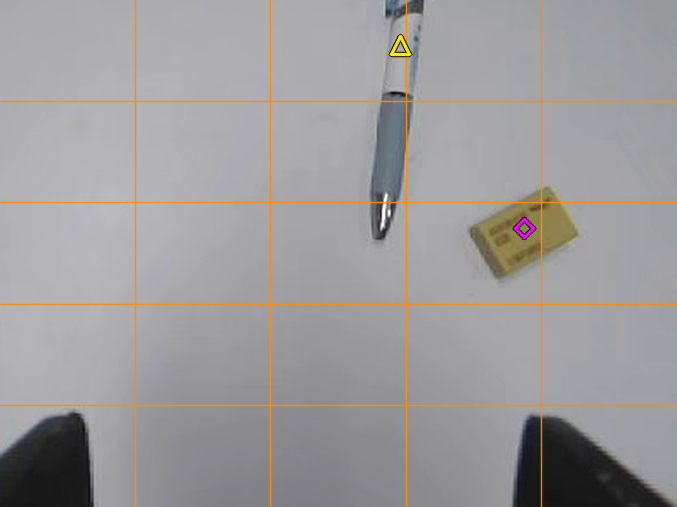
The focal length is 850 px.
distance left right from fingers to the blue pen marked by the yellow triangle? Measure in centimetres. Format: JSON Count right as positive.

{"right_cm": 4.0}

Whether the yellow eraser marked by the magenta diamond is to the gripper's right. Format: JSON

{"result": true}

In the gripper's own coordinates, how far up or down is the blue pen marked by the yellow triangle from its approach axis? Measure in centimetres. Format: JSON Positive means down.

{"down_cm": -2.8}

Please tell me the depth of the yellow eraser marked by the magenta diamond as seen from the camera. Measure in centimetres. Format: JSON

{"result_cm": 30.3}

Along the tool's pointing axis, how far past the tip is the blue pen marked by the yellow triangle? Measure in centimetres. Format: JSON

{"result_cm": 22.1}

